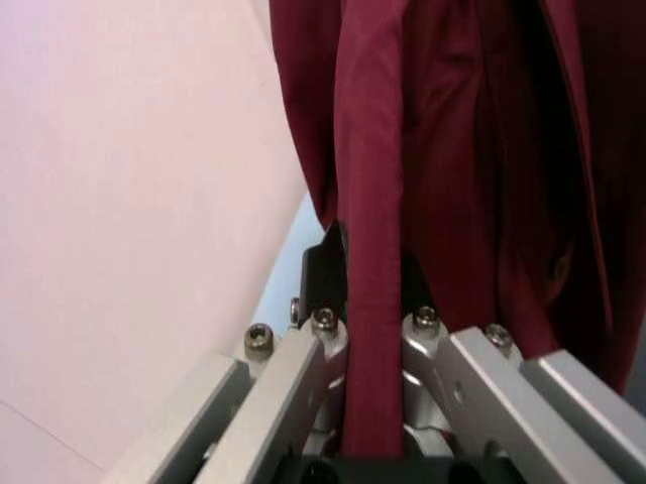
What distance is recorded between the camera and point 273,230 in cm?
73.1

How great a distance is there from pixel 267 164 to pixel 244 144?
0.244 ft

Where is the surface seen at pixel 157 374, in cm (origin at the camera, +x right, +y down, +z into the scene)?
(-23.8, 14.4, 47.6)

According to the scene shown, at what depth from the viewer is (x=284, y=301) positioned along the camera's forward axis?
587mm

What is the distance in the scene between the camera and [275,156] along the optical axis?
771mm

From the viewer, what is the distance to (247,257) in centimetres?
65.2

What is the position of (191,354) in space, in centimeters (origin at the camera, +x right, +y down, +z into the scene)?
(-20.7, 13.4, 52.3)

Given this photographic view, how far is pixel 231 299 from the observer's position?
0.602m

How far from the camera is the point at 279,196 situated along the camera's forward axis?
30.07 inches

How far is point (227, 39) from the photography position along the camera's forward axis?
26.83 inches

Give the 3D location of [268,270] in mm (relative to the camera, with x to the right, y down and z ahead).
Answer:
(-111, 44, 701)

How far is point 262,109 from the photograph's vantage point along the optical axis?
75.3 centimetres

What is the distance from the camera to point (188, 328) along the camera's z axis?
0.520m
